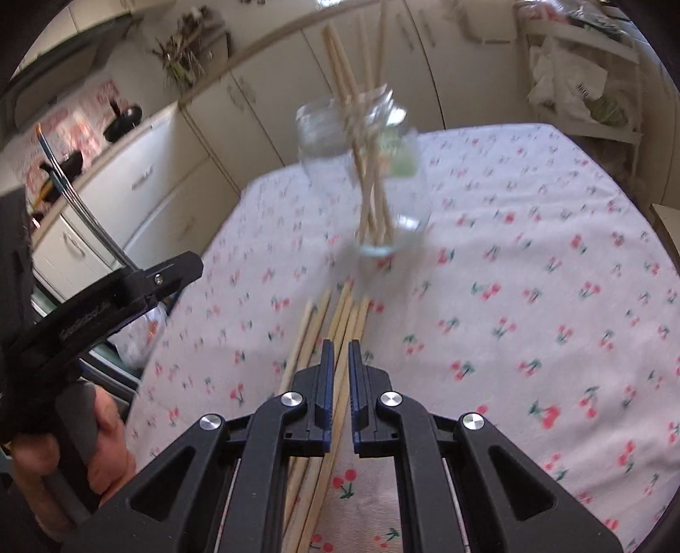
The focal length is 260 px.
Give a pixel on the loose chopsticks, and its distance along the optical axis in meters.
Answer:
(314, 327), 0.185 meters

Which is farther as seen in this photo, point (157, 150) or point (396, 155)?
point (157, 150)

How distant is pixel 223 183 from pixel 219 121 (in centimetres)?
36.1

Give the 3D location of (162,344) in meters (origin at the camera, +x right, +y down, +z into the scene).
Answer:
(-0.200, 0.066, 0.237)

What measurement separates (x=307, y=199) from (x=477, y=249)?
21.1cm

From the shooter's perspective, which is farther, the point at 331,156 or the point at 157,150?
the point at 157,150

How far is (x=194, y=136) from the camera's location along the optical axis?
3.383 ft

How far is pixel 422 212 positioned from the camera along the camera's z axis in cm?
19.6

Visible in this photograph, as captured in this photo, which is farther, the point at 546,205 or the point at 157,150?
the point at 157,150

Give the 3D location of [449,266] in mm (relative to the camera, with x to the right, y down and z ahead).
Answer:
(76, -14, 175)

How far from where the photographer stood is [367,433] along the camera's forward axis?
6.6cm

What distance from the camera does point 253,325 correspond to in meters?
0.207

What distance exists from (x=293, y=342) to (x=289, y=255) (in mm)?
99

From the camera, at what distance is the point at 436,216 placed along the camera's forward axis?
21.1cm

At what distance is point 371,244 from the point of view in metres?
0.201

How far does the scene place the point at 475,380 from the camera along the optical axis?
0.120 metres

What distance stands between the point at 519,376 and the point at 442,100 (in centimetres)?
92.7

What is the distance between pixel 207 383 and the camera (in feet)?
0.601

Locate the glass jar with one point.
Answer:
[361, 170]
